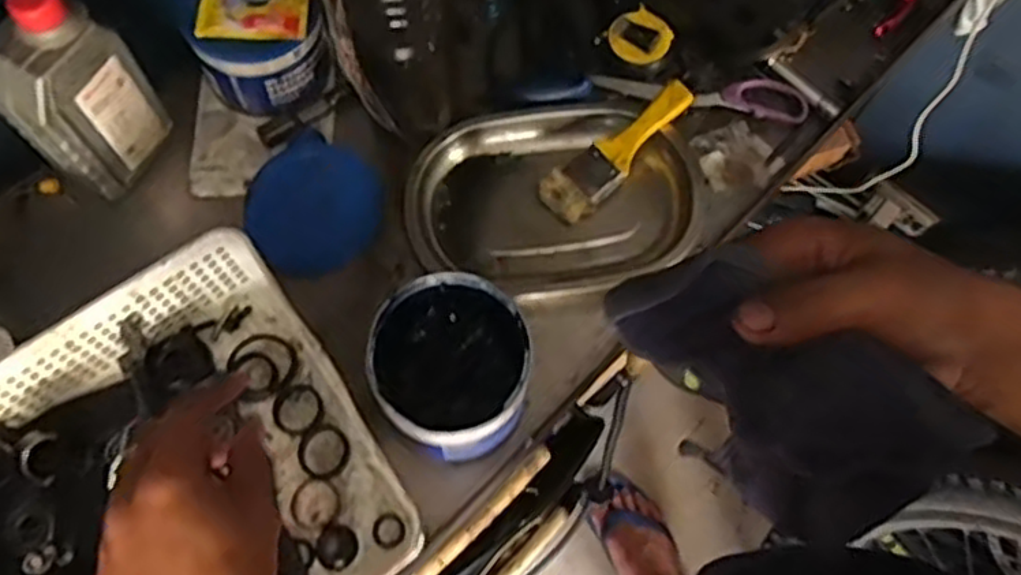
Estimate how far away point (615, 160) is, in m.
0.641
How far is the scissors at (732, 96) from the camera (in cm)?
69.3
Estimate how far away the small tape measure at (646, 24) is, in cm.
70.8
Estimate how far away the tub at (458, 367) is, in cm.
55.0
